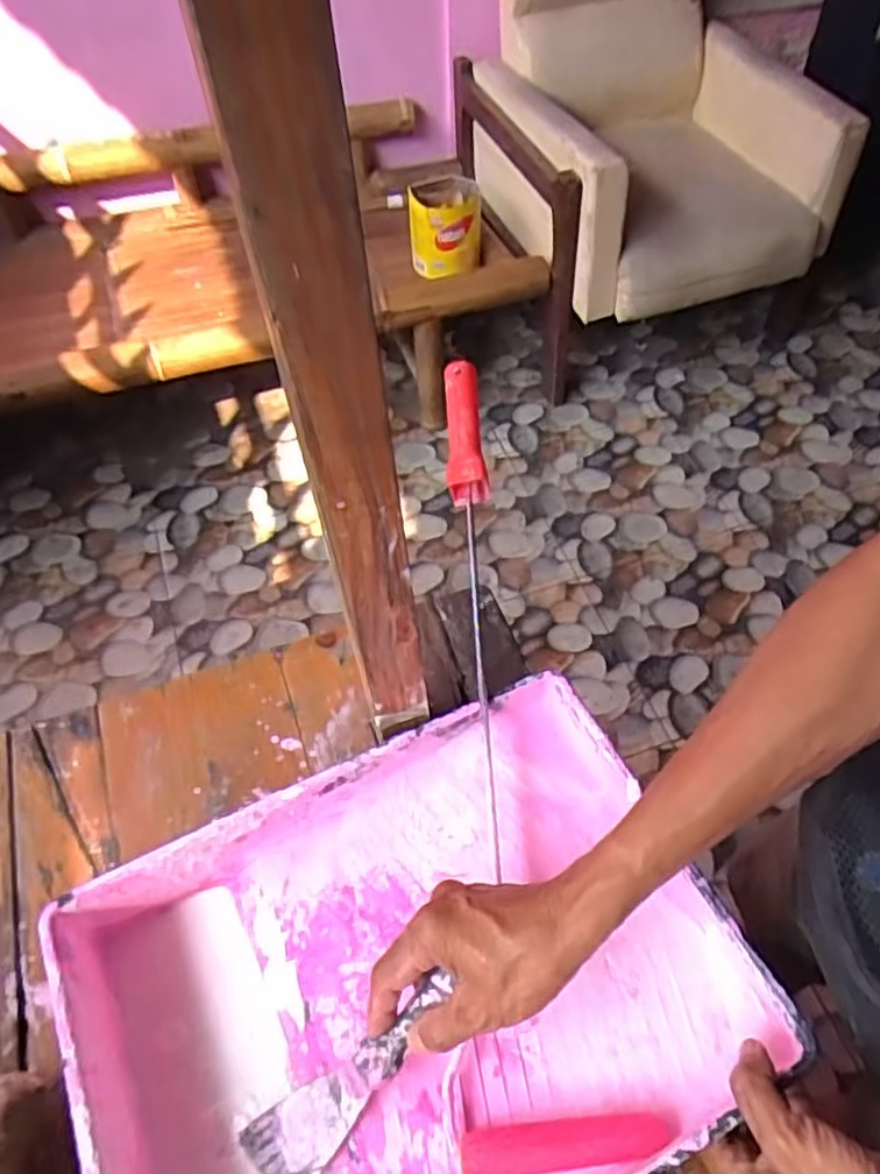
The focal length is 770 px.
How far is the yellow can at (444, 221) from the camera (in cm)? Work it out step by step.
Edge pixels: (442, 176), (442, 279)
True size ≈ 22.7 cm
Size in pixels = 279 − 176 = 103 px
Distance from the camera = focal length × true size ÷ size in pixels = 770 × 22.7 ÷ 103 = 169.7 cm
